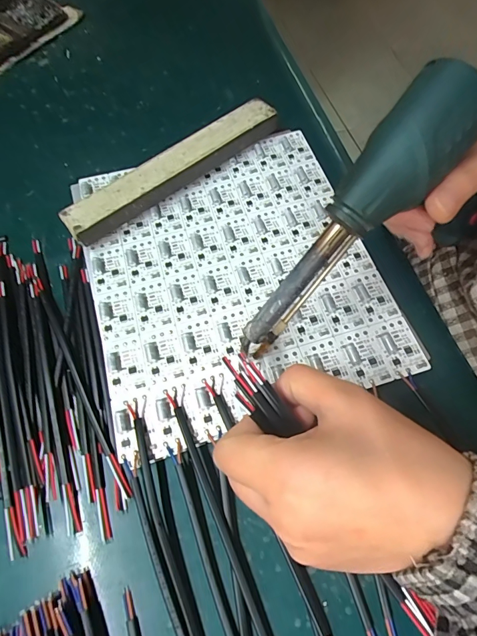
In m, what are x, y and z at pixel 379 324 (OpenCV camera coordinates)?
(0.098, 0.004, 0.258)

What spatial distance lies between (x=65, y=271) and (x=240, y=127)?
0.187m

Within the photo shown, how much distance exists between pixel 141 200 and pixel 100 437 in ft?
0.578

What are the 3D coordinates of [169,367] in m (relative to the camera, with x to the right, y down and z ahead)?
(-0.046, 0.033, 0.249)

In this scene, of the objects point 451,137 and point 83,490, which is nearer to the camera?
point 451,137

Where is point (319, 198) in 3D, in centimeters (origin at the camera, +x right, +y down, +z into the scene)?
(6.7, -9.9, 30.8)

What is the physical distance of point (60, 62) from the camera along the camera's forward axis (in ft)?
1.347

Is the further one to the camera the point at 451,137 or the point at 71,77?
the point at 71,77

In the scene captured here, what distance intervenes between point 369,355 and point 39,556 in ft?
0.757

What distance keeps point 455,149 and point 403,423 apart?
133 millimetres

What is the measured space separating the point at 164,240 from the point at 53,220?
0.345ft

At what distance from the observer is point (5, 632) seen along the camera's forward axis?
18.6cm

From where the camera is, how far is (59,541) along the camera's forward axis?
213 millimetres

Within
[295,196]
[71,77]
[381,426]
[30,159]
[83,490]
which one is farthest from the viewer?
[71,77]

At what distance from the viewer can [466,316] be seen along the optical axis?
0.281 meters

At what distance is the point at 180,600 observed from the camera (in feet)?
0.640

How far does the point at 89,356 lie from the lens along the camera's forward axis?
25.8 cm

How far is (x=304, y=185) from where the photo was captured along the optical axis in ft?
1.030

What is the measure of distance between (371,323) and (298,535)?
5.95 inches

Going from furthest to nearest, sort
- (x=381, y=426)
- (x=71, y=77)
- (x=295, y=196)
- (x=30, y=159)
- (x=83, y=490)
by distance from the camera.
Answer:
1. (x=71, y=77)
2. (x=30, y=159)
3. (x=295, y=196)
4. (x=83, y=490)
5. (x=381, y=426)

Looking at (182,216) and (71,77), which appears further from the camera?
(71,77)

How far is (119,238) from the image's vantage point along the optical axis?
0.972ft

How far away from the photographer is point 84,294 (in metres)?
0.281
